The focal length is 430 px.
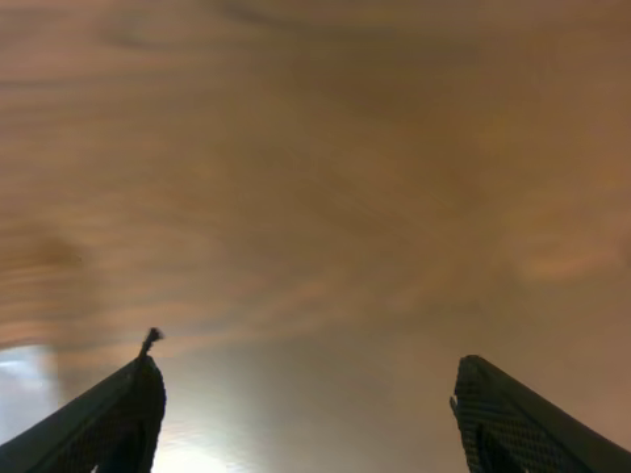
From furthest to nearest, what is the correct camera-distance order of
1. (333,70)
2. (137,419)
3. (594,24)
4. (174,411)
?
1. (594,24)
2. (333,70)
3. (174,411)
4. (137,419)

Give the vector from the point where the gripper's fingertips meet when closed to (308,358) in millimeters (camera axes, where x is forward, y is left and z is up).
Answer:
(238, 3, -60)

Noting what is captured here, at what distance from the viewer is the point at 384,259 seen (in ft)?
1.12

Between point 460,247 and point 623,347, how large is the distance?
6.40 inches

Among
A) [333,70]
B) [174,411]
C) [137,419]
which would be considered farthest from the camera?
[333,70]

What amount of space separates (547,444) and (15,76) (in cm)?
40.1

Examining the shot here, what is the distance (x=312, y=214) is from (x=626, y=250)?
0.27 m

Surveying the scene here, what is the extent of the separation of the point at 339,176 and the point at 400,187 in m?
0.05

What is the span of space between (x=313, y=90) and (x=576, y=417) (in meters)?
0.34

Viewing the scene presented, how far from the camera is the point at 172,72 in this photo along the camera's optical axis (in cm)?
33.3

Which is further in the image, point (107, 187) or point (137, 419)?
point (107, 187)

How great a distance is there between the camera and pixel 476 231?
0.35 metres

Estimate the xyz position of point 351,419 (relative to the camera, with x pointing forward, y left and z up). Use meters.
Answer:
(0.334, -0.028, -0.143)

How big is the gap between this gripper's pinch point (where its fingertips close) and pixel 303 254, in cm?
24.3

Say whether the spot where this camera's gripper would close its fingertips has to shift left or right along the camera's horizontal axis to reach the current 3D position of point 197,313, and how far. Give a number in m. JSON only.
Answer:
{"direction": "left", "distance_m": 0.088}

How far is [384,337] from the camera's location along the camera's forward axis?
13.36 inches

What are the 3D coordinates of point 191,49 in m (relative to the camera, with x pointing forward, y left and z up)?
(0.335, 0.099, 0.149)

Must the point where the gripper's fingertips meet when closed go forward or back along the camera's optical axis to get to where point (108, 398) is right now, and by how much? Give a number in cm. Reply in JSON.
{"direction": "back", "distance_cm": 2.4}

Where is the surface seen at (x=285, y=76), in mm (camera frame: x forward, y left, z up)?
(342, 24, 129)

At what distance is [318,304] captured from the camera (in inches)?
13.22

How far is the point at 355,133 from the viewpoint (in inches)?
13.62

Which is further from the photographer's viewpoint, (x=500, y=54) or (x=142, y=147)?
(x=500, y=54)

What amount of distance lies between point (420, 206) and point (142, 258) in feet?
0.73

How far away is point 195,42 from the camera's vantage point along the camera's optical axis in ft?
1.10

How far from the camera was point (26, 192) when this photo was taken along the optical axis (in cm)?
31.9

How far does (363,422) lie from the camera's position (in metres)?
0.33
